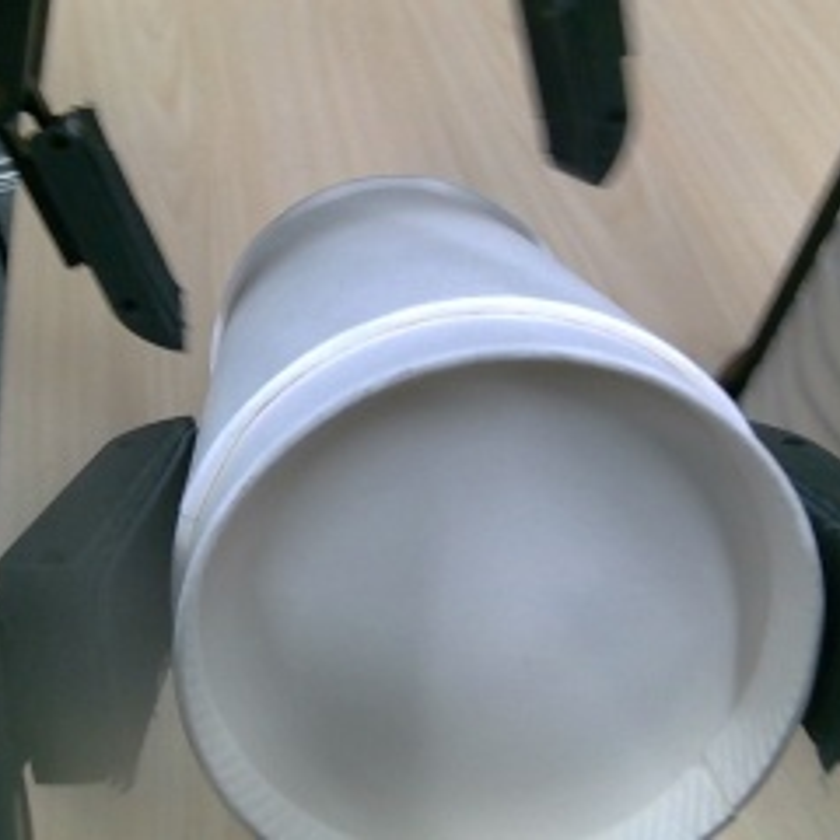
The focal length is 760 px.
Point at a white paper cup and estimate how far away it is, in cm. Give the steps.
Position in the image: (498, 568)
Endpoints: (183, 507), (796, 507)
Span in pixels = 796 - 183 = 613 px
Actual span ≈ 5.7 cm
Distance from the camera = focal length * actual span / span in pixels = 760 * 5.7 / 613 = 7.1 cm
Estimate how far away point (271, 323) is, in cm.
8.5
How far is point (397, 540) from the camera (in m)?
0.072
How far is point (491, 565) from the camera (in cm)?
7.3
